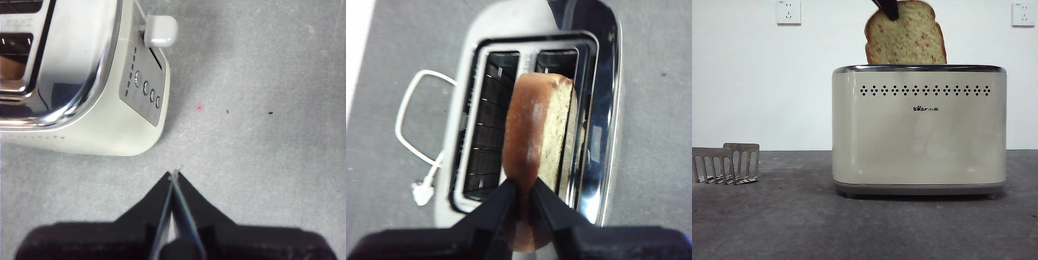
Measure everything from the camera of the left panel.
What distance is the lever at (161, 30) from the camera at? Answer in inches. I'd say 8.3 in.
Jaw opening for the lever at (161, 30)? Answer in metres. It measures about 0.029 m.
